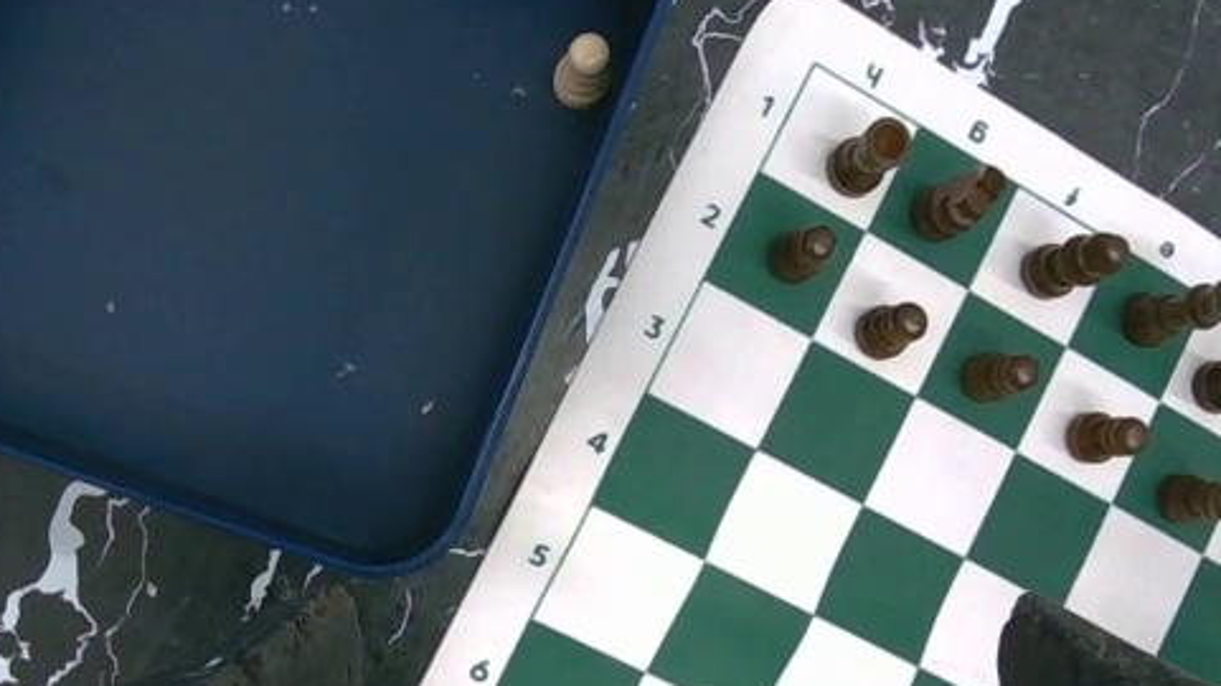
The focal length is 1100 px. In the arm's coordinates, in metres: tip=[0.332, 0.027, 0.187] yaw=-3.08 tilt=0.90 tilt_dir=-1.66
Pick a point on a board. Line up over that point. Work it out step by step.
Board: at (709, 684)
Spot straight below the gripper: (571, 551)
Gap right in the image ≈ 0.041 m
Gap up in the image ≈ -0.040 m
Image right, in the arm's axes = (cos(yaw), sin(yaw)) = (cos(-3.08), sin(-3.08)) = (-0.998, -0.062)
Image up, in the arm's axes = (-sin(yaw), cos(yaw)) = (0.062, -0.998)
Move = gap right × image right + gap up × image up = 0.041 × (-0.998, -0.062) + (-0.040) × (0.062, -0.998) = (-0.043, 0.037) m
Goal = tip + move = (0.332, 0.027) + (-0.043, 0.037) = (0.289, 0.064) m
Length of the move = √((-0.043)² + 0.037²) = 0.057 m
Already lined up (within 0.02 m)? 0.057 ≥ 0.02, so no
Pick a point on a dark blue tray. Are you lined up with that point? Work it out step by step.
Dark blue tray: at (148, 209)
Spot straight below the gripper: (571, 551)
Gap right in the image ≈ -0.114 m
Gap up in the image ≈ 0.093 m
Image right, in the arm's axes = (cos(yaw), sin(yaw)) = (cos(-3.08), sin(-3.08)) = (-0.998, -0.062)
Image up, in the arm's axes = (-sin(yaw), cos(yaw)) = (0.062, -0.998)
Move = gap right × image right + gap up × image up = -0.114 × (-0.998, -0.062) + 0.093 × (0.062, -0.998) = (0.120, -0.086) m
Goal = tip + move = (0.332, 0.027) + (0.120, -0.086) = (0.452, -0.059) m
Length of the move = √(0.120² + (-0.086)²) = 0.148 m
Lined up (within 0.02 m)? 0.148 ≥ 0.02, so no
